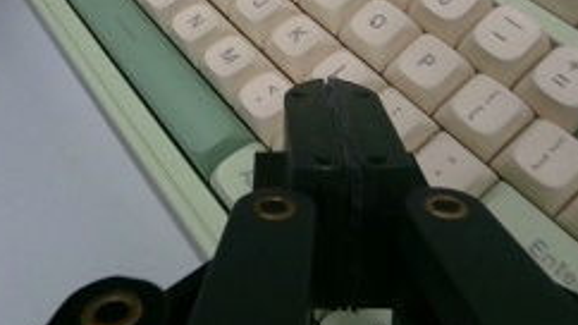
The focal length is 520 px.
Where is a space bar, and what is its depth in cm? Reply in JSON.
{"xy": [206, 130], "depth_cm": 14.5}
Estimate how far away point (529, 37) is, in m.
0.133
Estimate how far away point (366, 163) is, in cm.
7.3
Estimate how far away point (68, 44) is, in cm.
18.3
